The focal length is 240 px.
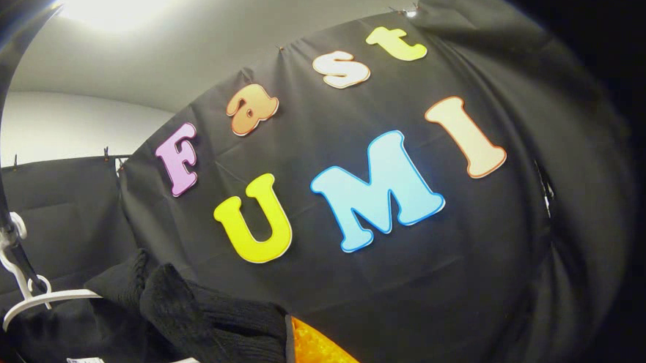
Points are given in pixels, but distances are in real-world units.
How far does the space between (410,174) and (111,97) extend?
9.985ft

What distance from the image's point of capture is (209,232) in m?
0.81

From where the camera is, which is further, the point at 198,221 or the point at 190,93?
the point at 190,93

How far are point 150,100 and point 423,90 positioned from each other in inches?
115.67

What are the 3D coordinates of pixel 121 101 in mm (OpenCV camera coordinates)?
(-2300, -1269, 1904)

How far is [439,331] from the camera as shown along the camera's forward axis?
0.52m

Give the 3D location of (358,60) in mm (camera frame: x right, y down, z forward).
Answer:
(165, -567, 841)

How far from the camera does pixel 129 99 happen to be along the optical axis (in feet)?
6.39

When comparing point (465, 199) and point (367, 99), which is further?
point (367, 99)

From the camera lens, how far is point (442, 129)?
0.67 meters

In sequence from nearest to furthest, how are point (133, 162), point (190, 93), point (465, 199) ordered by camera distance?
1. point (465, 199)
2. point (133, 162)
3. point (190, 93)

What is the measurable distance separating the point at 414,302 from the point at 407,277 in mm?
95

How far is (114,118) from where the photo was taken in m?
1.82

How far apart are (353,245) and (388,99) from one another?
0.56 meters

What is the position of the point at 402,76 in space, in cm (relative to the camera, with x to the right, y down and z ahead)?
(31.1, -45.2, 76.5)

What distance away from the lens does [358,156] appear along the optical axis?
0.73 meters

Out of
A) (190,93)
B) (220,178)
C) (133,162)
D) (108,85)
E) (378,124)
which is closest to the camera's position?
(378,124)

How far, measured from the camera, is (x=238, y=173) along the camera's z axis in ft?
2.79

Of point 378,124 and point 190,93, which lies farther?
point 190,93

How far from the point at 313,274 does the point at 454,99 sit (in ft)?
2.68

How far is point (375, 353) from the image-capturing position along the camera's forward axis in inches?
21.56

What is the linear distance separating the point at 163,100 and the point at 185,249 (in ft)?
8.40

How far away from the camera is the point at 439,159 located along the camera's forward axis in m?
0.66
